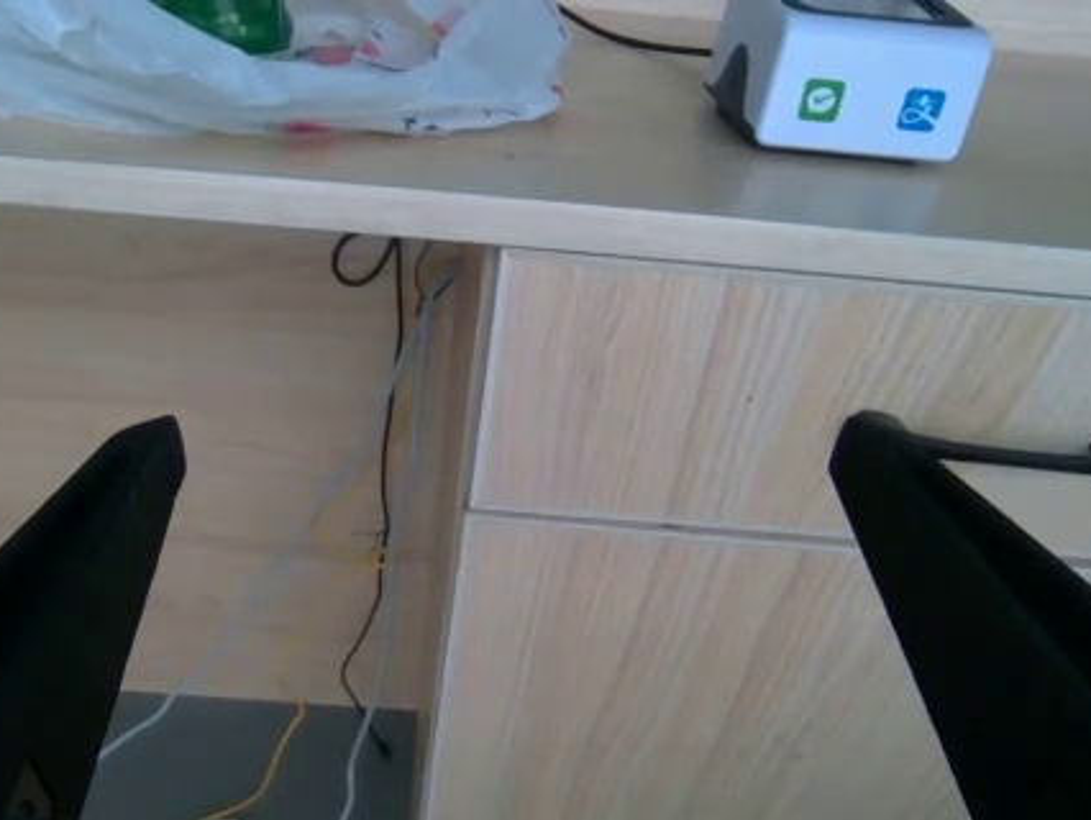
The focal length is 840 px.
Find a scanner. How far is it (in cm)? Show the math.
Location: (846, 73)
Opposite edges: (708, 82), (984, 82)
Apparent size = 984 - 708 = 276 px
Physical size ≈ 11.9 cm
Depth = focal length · physical size / apparent size = 840 · 11.9 / 276 = 36.2 cm
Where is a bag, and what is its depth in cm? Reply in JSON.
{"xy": [275, 73], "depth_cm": 30.4}
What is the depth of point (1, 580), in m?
0.09
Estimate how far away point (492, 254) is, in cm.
33.6
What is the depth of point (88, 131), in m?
0.34
